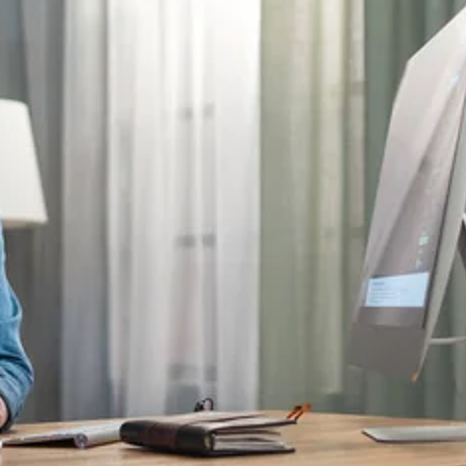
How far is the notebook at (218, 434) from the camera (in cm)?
127.8
